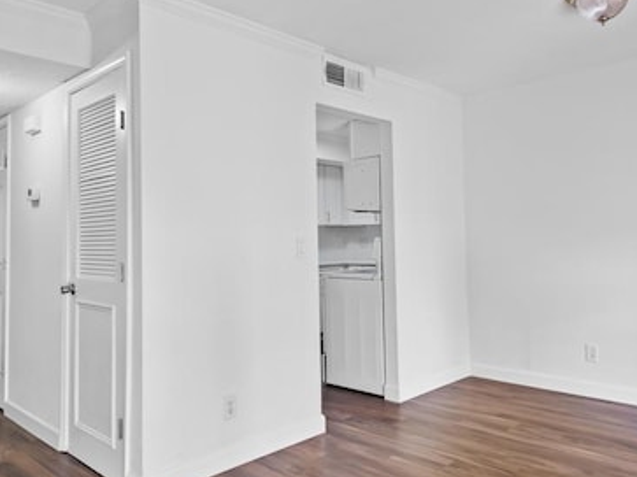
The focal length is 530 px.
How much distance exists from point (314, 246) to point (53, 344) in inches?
65.3

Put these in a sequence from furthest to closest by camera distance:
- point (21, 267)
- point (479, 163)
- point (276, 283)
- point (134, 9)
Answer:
point (479, 163), point (21, 267), point (276, 283), point (134, 9)

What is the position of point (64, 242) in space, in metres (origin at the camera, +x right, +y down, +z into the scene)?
(-1.44, 0.03, 3.17)

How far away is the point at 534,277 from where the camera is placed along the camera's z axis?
408 cm

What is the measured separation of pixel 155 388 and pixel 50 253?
51.0 inches

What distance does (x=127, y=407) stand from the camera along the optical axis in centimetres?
260

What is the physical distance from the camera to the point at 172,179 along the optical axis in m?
2.66

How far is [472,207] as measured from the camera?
451cm

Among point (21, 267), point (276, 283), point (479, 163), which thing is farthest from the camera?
point (479, 163)

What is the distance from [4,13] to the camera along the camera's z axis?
269cm

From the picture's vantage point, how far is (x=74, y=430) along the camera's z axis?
3071mm

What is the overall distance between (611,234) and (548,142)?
2.82ft

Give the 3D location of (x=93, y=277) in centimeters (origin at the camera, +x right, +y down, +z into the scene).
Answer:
(-119, 22, 294)

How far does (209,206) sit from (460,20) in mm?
1737

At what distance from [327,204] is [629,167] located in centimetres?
268

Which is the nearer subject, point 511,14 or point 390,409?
point 511,14

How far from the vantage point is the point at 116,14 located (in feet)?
8.99

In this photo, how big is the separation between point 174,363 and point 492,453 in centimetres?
177

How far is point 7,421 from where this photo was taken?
3732mm

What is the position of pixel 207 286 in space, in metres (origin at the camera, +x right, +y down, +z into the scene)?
(-0.56, 0.25, 2.78)

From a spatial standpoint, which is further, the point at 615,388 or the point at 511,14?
the point at 615,388

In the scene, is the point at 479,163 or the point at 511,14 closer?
the point at 511,14

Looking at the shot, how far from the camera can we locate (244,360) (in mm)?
2918
